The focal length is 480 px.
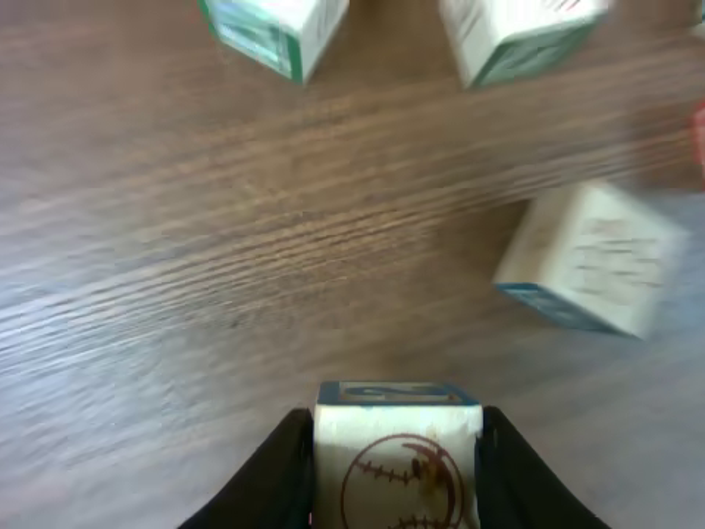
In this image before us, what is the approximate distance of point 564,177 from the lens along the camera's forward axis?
144 millimetres

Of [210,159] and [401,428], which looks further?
[210,159]

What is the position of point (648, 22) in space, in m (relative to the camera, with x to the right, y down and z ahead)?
(0.097, -0.080, 0.147)

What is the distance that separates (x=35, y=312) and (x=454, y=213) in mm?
119

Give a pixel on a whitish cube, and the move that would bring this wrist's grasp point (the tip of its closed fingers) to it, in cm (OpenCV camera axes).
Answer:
(397,473), offset (-0.1, 0.1, -1.6)

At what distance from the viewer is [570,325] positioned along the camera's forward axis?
0.444ft

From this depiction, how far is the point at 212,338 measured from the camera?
13.7 centimetres

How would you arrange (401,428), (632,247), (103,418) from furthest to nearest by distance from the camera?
(103,418), (632,247), (401,428)

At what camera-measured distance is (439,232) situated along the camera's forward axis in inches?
5.57

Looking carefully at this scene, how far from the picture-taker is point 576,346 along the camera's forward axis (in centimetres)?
14.1

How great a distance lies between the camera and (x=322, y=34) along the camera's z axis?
13.2 cm

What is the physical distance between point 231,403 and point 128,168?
0.235 feet

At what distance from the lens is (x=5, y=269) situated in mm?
136

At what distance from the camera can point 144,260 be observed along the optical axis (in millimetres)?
138

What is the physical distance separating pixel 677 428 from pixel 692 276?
1.92 inches

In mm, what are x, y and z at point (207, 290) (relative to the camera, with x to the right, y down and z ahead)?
(-40, 7, 138)

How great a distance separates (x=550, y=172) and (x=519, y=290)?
4.1 centimetres

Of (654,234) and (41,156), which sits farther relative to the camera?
(41,156)
